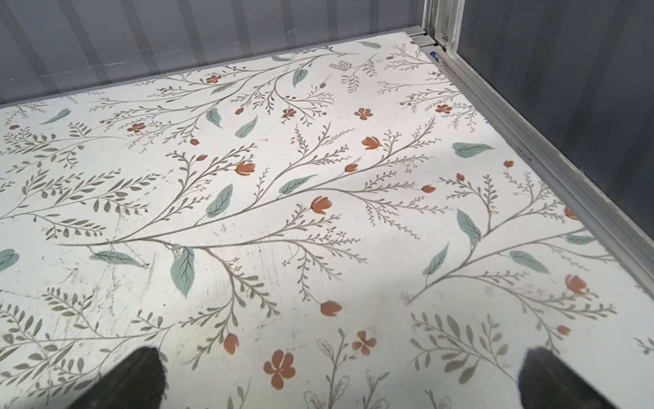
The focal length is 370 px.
Point [310, 126] and point [283, 237]: which one is nearer to the camera?
Point [283, 237]
I'm trying to tell which is farther from the camera, point [284, 104] or point [115, 320].
Point [284, 104]
From where this photo was taken, how far away is point [19, 13]?
Around 37.0 centimeters
How much distance lies between point [115, 320] and point [284, 104], point to point?
Around 21.4 centimeters
Work out how far point [399, 396] is from the camera's viewpoint.
Around 19.2 centimeters
How far into the scene is point [329, 145], counting from the camera?
Around 31.3 centimeters
